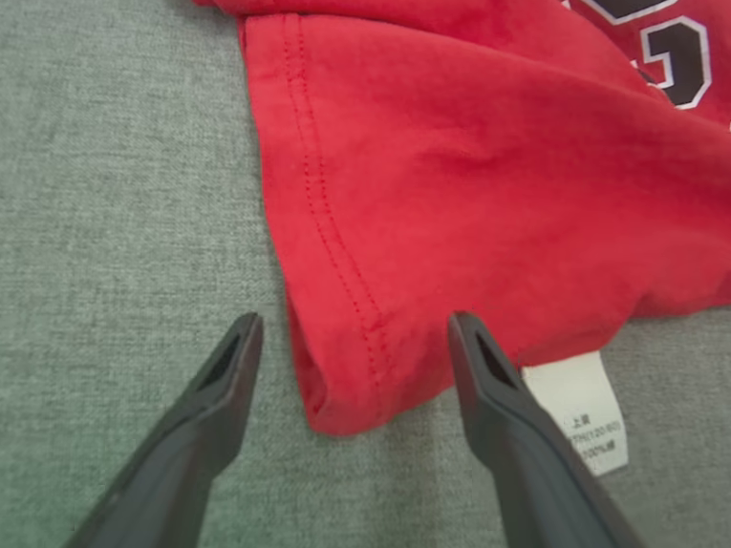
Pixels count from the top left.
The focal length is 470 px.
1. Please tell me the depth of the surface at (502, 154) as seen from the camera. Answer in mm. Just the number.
147
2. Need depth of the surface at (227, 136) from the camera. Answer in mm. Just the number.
130
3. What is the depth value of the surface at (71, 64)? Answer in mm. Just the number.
130
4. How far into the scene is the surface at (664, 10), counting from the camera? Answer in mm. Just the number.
199
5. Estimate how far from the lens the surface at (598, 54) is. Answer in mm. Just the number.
167
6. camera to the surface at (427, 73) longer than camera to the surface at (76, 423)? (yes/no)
yes
